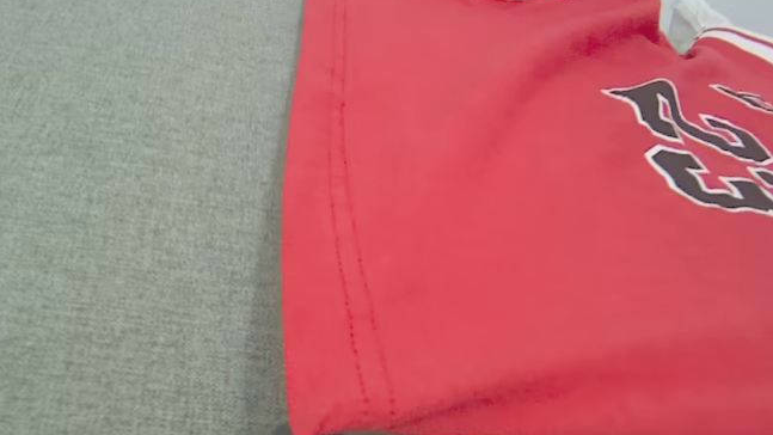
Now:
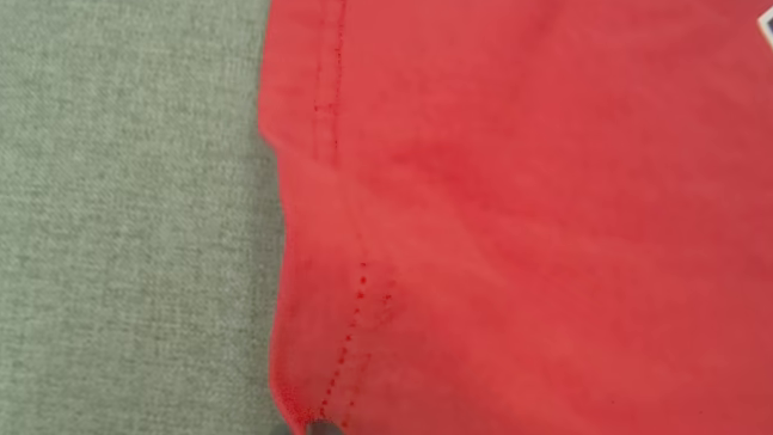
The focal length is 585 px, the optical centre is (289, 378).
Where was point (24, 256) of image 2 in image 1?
[69, 361]
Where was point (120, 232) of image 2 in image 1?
[156, 342]
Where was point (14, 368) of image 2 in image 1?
out of view
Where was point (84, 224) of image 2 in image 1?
[124, 335]
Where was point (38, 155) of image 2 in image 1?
[83, 278]
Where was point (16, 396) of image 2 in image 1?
out of view
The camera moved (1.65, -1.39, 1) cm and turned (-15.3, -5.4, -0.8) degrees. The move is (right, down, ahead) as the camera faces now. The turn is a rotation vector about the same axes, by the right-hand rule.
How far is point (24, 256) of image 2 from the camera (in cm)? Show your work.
Same point in image 1: (69, 361)
Lens distortion: small
Corrected for the turn = (69, 361) rotated by (15.3, 5.4, 0.8) degrees = (123, 200)
Disparity in x = 123 − 24 = 99 px
Pixels from centre = 123 − 289 = -166 px
Depth = (focal length × move right − pixels from centre × move ahead) / disparity = (585 × 1.65 − (-166) × 1) / 99 = (965.25 − (-166)) / 99 = 1131.25 / 99 = 11.4 cm
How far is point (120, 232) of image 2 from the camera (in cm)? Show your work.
Same point in image 1: (156, 342)
Lens distortion: small
Corrected for the turn = (156, 342) rotated by (15.3, 5.4, 0.8) degrees = (209, 179)
Disparity in x = 209 − 120 = 89 px
Pixels from centre = 209 − 289 = -80 px
Depth = (focal length × move right − pixels from centre × move ahead) / disparity = (585 × 1.65 − (-80) × 1) / 89 = (965.25 − (-80)) / 89 = 1045.25 / 89 = 11.7 cm
